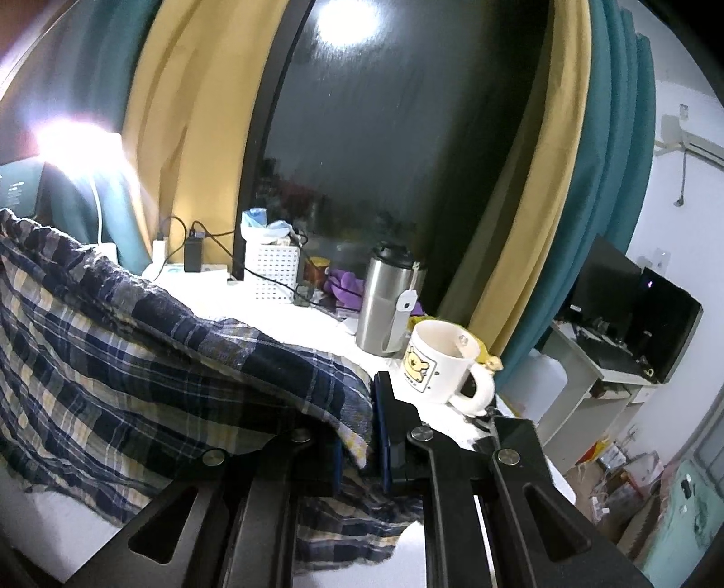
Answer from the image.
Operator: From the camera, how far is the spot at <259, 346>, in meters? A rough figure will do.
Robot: approx. 0.09 m
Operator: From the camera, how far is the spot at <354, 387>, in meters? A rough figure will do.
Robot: approx. 0.09 m
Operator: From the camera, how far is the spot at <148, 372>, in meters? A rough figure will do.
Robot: approx. 0.08 m
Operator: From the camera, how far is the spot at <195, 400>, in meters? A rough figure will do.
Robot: approx. 0.09 m
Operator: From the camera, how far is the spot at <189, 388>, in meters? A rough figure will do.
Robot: approx. 0.09 m
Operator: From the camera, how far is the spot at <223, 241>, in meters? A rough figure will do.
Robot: approx. 0.52 m
